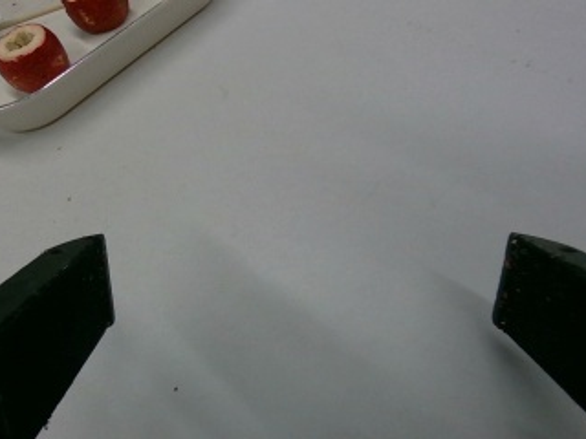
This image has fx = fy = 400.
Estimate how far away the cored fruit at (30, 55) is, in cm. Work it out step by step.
True size ≈ 2.8 cm
Edges: (4, 75), (55, 37)
Size in pixels = √((55 − 4)² + (75 − 37)²) = 64 px
Depth = focal length × true size / size in pixels = 400 × 2.8 / 64 = 17.5 cm
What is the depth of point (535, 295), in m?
0.076
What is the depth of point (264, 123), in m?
0.155
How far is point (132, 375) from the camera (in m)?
0.109
